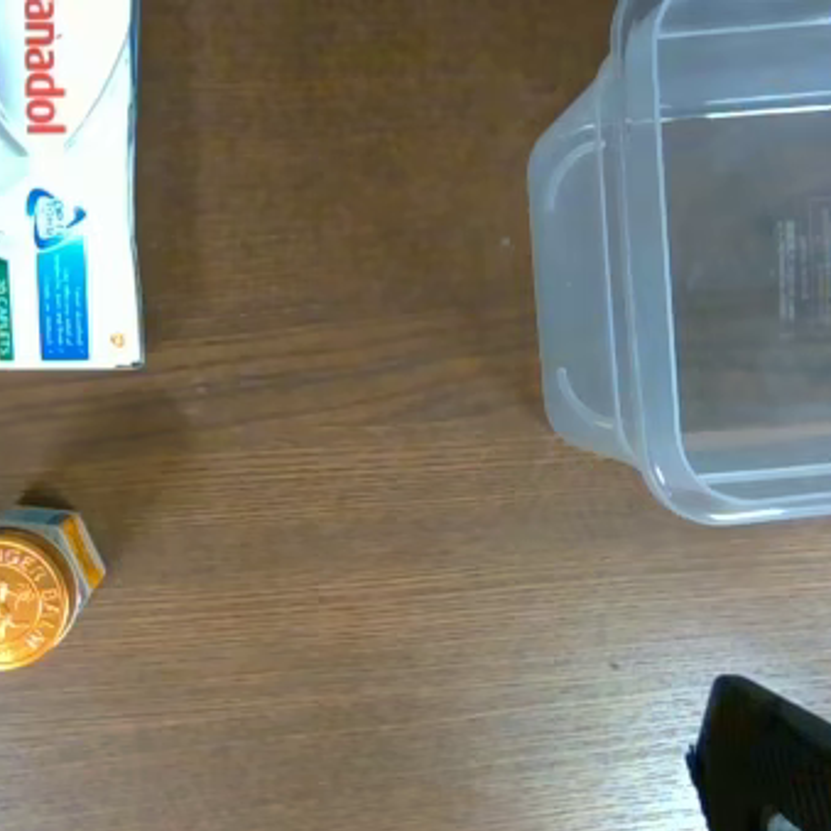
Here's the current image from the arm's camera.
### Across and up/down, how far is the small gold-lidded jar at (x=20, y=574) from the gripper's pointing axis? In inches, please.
left 3.3 inches, down 2.3 inches

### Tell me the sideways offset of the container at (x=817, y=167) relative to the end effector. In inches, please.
right 7.1 inches

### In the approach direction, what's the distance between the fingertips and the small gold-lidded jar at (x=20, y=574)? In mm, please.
111 millimetres

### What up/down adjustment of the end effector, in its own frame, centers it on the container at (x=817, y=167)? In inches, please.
up 1.4 inches

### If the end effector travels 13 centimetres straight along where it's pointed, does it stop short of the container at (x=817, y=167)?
yes

